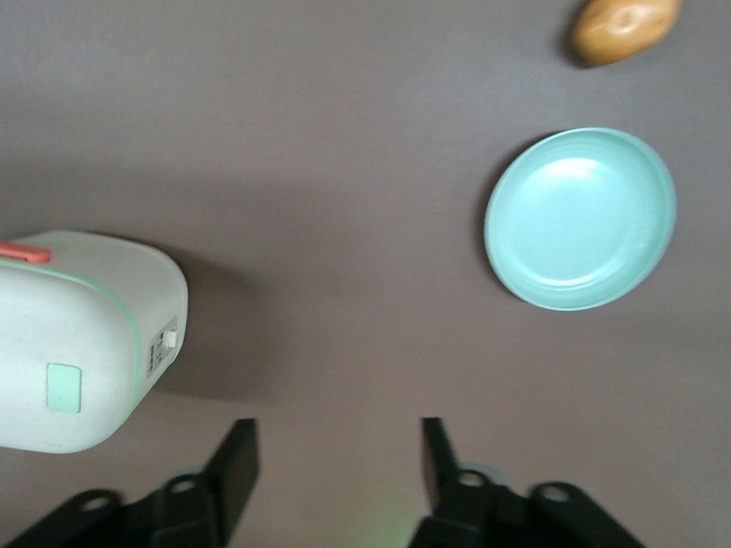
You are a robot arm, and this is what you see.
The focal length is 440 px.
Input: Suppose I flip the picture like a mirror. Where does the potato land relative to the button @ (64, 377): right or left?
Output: left
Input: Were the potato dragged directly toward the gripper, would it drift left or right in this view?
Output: left
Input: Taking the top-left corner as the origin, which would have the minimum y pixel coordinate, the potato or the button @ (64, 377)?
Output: the potato
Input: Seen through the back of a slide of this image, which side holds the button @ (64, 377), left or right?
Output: right
